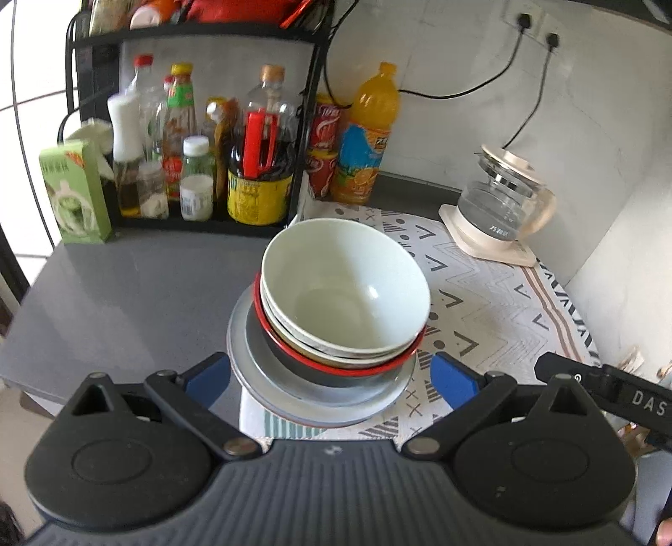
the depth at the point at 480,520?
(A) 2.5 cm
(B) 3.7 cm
B
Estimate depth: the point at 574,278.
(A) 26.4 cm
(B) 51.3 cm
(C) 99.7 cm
C
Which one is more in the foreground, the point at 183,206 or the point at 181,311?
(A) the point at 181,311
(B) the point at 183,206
A
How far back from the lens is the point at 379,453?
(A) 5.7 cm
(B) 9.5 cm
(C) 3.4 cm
A
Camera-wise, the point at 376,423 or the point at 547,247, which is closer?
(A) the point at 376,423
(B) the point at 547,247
A
